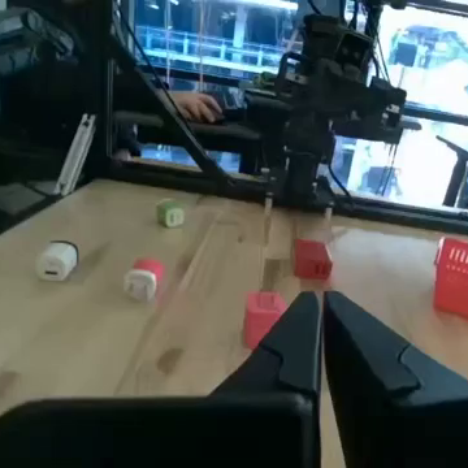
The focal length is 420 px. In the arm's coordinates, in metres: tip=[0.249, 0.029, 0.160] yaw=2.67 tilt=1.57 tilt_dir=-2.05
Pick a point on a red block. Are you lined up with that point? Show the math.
Red block: pixel (312, 258)
Going straight down, the gripper lands: below the image
Error right in the image ~ 0.040 m
Error up in the image ~ 0.376 m
Image right, in the arm's axes = (cos(yaw), sin(yaw)) = (cos(2.67), sin(2.67)) = (-0.891, 0.454)
Image up, in the arm's axes = (-sin(yaw), cos(yaw)) = (-0.454, -0.891)
Move = error right * image right + error up * image up = 0.040 * (-0.891, 0.454) + 0.376 * (-0.454, -0.891) = (-0.206, -0.317) m
Goal = tip + move = (0.249, 0.029) + (-0.206, -0.317) = (0.043, -0.288) m
Distance to move = sqrt((-0.206)**2 + (-0.317)**2) = 0.378 m
Lined up (within 0.02 m)? 0.378 >= 0.02, so no
